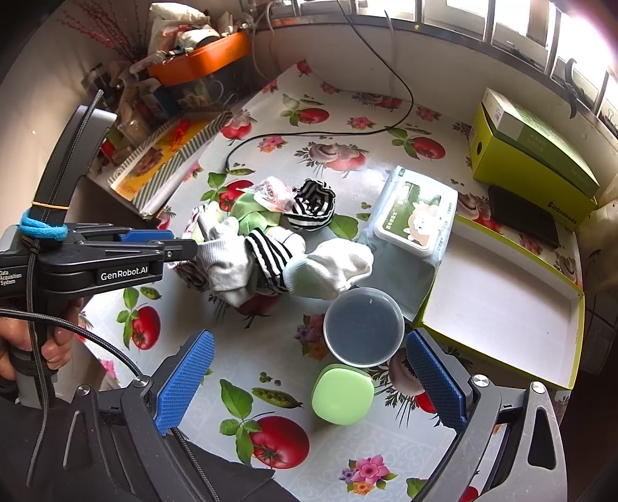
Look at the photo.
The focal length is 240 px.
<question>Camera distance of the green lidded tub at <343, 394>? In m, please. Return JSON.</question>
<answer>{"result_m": 0.17}</answer>
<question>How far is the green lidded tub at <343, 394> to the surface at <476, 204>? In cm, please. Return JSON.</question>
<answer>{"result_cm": 33}</answer>
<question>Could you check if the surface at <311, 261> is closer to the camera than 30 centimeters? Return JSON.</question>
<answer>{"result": true}</answer>
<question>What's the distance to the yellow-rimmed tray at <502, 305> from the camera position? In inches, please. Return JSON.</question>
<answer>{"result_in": 9}</answer>
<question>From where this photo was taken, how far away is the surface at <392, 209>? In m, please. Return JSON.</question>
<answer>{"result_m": 0.23}</answer>
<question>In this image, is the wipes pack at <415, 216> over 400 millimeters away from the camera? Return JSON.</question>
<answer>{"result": false}</answer>
